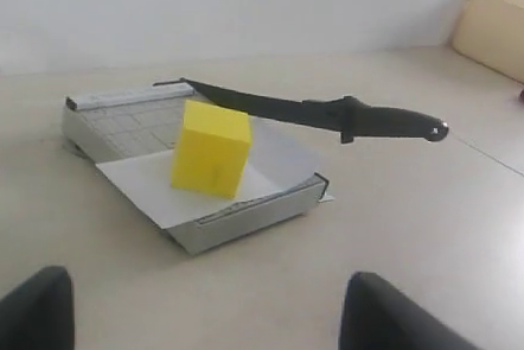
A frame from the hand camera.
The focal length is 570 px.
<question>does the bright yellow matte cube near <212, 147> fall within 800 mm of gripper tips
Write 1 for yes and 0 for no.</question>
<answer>1</answer>
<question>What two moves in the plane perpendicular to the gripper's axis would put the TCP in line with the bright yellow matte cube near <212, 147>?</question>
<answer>7 mm right and 77 mm down</answer>
